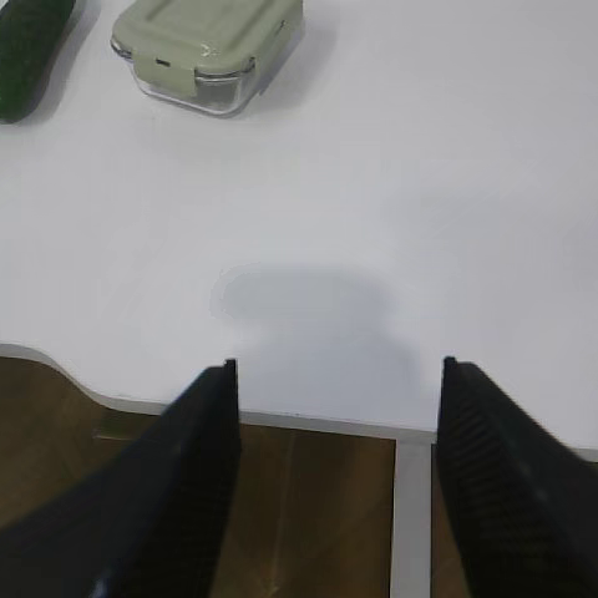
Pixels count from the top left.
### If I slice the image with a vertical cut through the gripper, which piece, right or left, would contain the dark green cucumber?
left

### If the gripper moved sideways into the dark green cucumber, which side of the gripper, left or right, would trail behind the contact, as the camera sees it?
right

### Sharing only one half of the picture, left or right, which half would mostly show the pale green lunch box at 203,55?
left

